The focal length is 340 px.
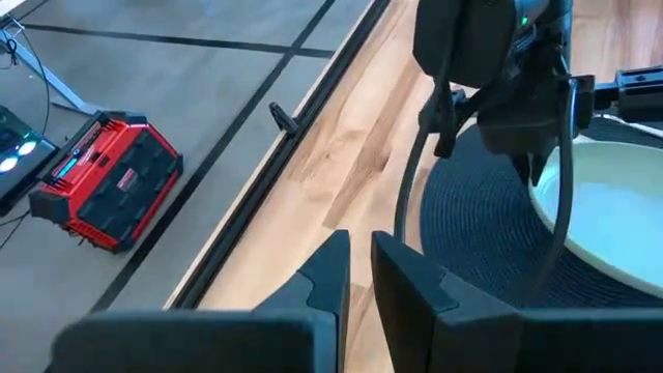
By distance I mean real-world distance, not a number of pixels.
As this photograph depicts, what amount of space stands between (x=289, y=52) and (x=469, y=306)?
2308 mm

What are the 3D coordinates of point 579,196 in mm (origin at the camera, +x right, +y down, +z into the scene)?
(277, 8, 376)

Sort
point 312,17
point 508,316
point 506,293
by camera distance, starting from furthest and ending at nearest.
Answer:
point 312,17, point 506,293, point 508,316

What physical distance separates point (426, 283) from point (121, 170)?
5.401 feet

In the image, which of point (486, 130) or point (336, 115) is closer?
point (486, 130)

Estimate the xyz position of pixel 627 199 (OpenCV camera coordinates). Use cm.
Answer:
(32.0, 1.1, 36.3)

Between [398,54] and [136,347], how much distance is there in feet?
2.09

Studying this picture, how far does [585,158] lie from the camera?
38.4cm

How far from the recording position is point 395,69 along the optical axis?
0.58 meters

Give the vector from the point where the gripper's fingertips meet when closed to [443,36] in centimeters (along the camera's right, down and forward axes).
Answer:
(5.8, -11.3, 9.7)

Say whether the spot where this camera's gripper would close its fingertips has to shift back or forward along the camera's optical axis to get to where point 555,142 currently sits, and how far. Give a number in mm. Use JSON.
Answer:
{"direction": "forward", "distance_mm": 131}

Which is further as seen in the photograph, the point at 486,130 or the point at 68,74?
the point at 68,74

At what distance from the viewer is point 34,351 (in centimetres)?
133.7

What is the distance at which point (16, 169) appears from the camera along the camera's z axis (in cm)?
201.7

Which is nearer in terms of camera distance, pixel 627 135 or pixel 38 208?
pixel 627 135

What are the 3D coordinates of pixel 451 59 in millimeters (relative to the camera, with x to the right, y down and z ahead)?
(74, -82, 211)

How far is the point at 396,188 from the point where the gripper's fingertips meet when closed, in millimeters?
345

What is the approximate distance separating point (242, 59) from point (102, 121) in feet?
3.43

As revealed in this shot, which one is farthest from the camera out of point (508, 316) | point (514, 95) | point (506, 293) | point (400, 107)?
point (400, 107)

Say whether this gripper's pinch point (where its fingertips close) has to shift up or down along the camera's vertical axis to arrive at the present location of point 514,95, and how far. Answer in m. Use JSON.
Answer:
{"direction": "up", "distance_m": 0.086}

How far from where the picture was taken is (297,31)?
2.29 m

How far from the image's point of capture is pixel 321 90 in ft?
1.88

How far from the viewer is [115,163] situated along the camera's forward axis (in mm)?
1395

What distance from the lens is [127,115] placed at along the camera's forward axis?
1.47 m

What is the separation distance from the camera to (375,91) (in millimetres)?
559

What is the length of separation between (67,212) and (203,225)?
19.52 inches

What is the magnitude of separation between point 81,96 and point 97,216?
158.8 cm
